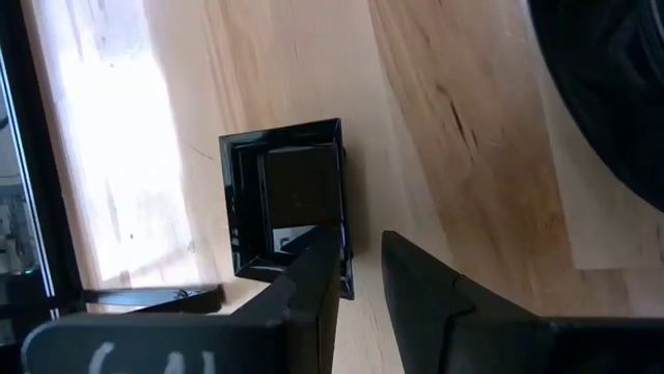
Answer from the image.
In end-effector coordinates, the vertical delta from the gripper's pointing axis to the small square black plate @ [285, 187] is 0.4 inches up.
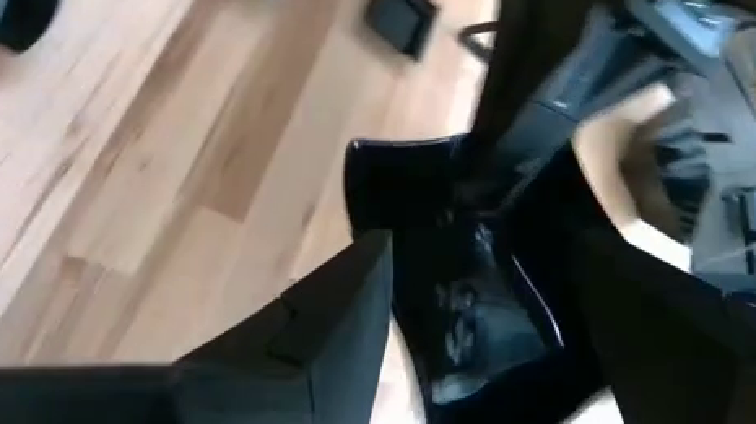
In end-effector coordinates, the vertical delta from the gripper's pointing axis to the plate @ [472, 304] is 1.9 inches down.
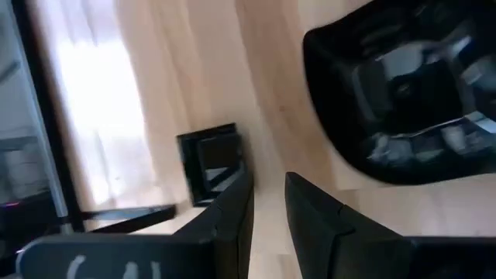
In end-effector coordinates, the vertical delta from the gripper's pointing axis to the rounded plate @ [403, 101] is 1.3 inches up.
